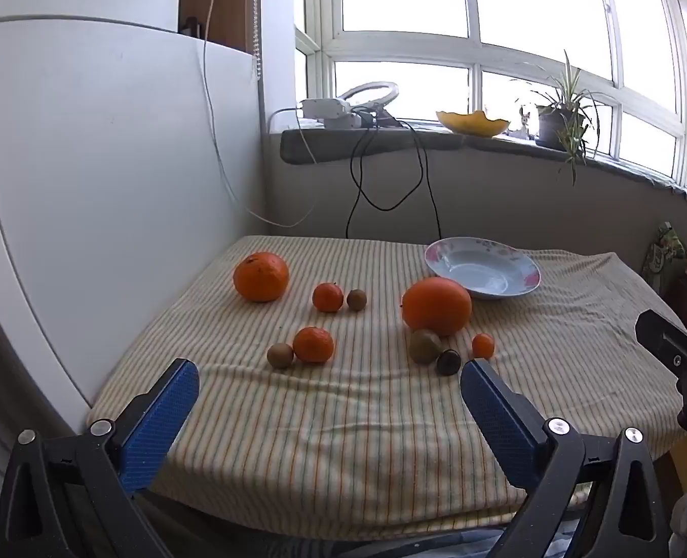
Need the closer of the spot at (374,69) and the spot at (441,146) to the camera. -> The spot at (441,146)
What depth would a depth sensor at the camera report for the spot at (399,141) (inches)? Write numbers in words. -> Twenty-five inches
Depth-wise, which is further back, the spot at (362,278) or the spot at (329,503)? -> The spot at (362,278)
How much depth separates the spot at (415,470) from the spot at (435,235) (inches)? Write numbers in words. -> Twenty-one inches
What is the true 3D distance from the spot at (362,278) to the spot at (329,503) (inches)? Write numbers in words. -> Twelve inches
